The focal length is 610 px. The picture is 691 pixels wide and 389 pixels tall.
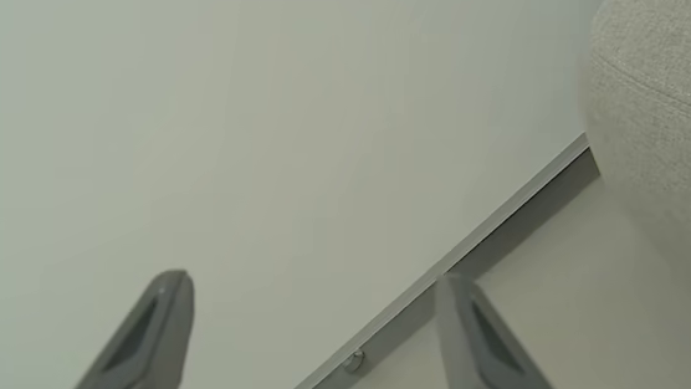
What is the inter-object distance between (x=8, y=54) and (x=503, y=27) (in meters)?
0.50

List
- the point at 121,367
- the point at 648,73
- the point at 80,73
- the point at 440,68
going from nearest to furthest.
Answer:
1. the point at 121,367
2. the point at 648,73
3. the point at 80,73
4. the point at 440,68

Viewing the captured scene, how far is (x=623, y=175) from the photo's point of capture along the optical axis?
387mm

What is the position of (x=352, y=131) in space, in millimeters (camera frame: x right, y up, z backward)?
(7, 69, -681)

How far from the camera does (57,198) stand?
652 millimetres

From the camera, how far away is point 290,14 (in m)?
0.62

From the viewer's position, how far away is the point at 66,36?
584 mm

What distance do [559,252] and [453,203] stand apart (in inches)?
5.56

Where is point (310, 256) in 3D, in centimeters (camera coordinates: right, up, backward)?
(-4.3, -7.7, -74.2)

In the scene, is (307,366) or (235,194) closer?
(235,194)

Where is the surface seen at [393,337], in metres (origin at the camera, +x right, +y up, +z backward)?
(0.069, -0.207, -0.873)

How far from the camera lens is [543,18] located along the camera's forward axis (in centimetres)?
66.3

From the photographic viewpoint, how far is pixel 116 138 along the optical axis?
25.05 inches

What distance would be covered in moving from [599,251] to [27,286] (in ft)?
2.19

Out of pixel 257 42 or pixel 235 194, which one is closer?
pixel 257 42

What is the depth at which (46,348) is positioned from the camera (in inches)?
28.78

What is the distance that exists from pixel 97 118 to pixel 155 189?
0.10m

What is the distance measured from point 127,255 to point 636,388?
55.3 cm

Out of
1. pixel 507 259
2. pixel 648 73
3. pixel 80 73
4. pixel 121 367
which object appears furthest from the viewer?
pixel 507 259

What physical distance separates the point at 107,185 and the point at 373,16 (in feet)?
1.11

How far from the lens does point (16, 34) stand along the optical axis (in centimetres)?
57.3

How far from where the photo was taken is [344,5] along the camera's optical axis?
2.041 ft

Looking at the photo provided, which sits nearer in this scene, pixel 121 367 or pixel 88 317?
pixel 121 367
